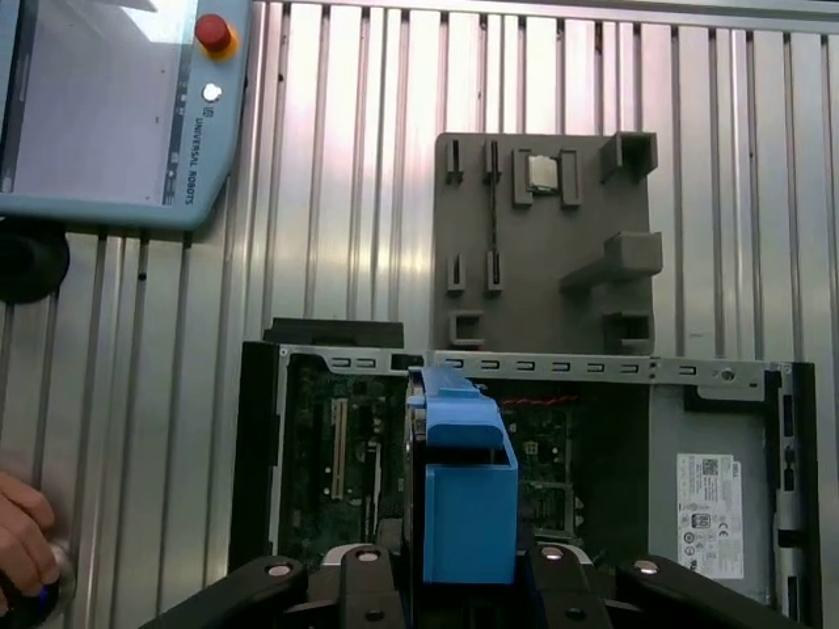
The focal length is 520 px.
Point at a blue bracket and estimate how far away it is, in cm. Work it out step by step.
Position in the image: (469, 497)
Endpoints: (425, 479), (517, 471)
Size in pixels = √((517 - 425)² + (479 - 471)²) = 92 px
Actual size ≈ 2.0 cm
Depth = focal length · actual size / size in pixels = 520 · 2.0 / 92 = 11.3 cm
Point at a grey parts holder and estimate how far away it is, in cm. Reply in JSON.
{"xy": [548, 254], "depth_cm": 49.7}
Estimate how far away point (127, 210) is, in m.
0.46
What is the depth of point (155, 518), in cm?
47.0
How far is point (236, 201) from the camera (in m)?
0.50
